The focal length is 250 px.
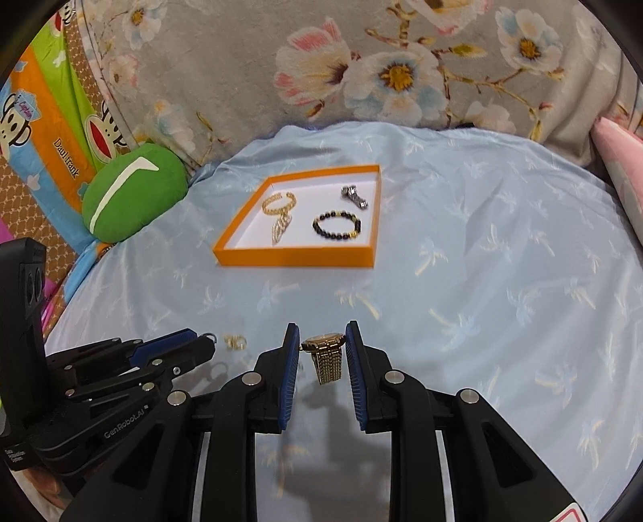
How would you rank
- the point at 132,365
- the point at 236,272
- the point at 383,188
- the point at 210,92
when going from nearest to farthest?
the point at 132,365 → the point at 236,272 → the point at 383,188 → the point at 210,92

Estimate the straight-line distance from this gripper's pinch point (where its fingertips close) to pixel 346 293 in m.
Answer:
0.122

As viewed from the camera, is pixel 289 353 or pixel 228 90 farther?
pixel 228 90

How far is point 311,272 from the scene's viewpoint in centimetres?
28.0

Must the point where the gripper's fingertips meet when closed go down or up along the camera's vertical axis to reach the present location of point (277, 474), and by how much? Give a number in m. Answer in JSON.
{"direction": "down", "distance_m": 0.115}

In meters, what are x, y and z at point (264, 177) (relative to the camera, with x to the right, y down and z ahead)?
(-0.125, -0.198, 0.496)

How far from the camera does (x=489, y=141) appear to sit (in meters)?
0.377

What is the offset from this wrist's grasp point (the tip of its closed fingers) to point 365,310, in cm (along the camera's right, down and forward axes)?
(3.9, 0.1, 9.9)

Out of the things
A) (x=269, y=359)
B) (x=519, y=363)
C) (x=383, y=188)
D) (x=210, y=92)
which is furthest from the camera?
(x=210, y=92)

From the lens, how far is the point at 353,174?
1.303ft

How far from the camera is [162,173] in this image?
0.552 metres

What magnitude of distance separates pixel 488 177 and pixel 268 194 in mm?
383

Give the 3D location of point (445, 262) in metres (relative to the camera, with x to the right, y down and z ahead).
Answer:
(0.132, -0.009, 0.247)

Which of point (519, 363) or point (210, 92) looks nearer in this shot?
point (519, 363)

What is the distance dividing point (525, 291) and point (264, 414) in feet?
0.854

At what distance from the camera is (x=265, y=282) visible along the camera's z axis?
28.5 centimetres

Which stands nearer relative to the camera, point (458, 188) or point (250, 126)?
point (458, 188)

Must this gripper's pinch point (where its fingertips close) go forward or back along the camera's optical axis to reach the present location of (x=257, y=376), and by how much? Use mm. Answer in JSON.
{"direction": "back", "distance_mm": 52}

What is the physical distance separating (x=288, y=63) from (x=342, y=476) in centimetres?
62.5

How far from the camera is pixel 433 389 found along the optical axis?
0.526ft

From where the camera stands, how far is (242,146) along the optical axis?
569 millimetres

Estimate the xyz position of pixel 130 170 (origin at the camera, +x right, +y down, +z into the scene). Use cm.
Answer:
(-54.9, -28.4, 50.6)

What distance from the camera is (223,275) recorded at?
31.2 centimetres

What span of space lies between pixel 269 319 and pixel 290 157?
37.7 centimetres

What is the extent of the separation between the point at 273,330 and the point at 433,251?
19.3 cm

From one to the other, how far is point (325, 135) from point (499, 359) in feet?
1.554

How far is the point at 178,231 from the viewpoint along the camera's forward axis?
44.1 centimetres
